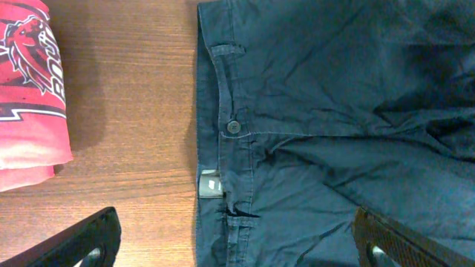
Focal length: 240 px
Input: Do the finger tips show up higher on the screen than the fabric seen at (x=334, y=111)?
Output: no
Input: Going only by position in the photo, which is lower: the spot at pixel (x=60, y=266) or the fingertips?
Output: the spot at pixel (x=60, y=266)
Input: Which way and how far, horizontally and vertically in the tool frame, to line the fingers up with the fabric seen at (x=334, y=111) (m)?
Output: 0.128 meters to the right, 0.043 meters down
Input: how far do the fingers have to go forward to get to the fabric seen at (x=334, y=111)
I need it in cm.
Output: 23.2 centimeters
